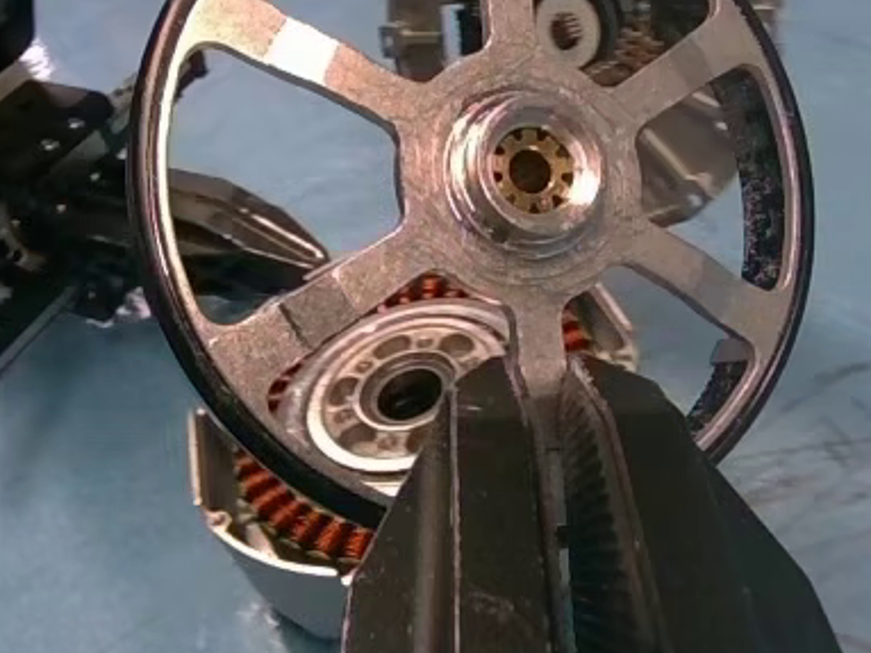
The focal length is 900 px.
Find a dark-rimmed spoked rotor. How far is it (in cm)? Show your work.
Location: (524, 253)
Endpoints: (142, 227), (792, 99)
Size in pixels = √((792 - 142)² + (227 - 99)²) = 662 px
Actual size ≈ 7.9 cm
Depth = focal length × actual size / size in pixels = 900 × 7.9 / 662 = 10.7 cm
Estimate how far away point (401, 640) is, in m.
0.063
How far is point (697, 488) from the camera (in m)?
0.072
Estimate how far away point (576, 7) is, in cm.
12.7
